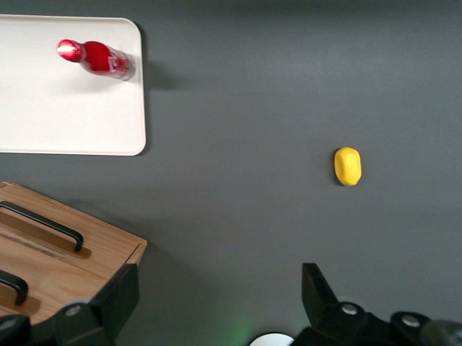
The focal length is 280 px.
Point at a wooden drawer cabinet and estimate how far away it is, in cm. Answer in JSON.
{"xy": [43, 252], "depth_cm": 46.6}
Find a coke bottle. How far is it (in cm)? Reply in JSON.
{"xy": [97, 58], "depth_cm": 42.4}
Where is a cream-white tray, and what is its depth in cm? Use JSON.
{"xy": [65, 108], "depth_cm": 57.2}
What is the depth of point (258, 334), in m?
0.710
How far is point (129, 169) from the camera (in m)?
0.604
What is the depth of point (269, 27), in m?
0.535
